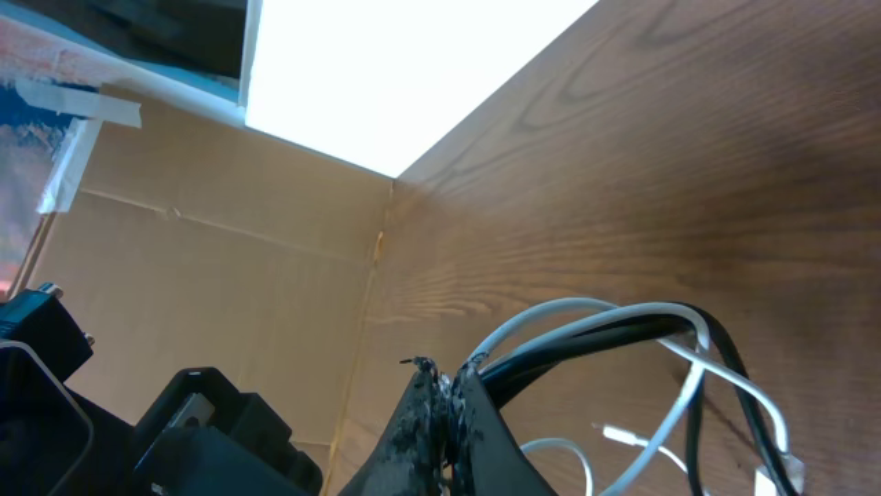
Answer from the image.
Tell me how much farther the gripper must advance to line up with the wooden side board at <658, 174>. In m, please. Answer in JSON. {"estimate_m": 0.279}
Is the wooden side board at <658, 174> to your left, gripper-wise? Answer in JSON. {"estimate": false}
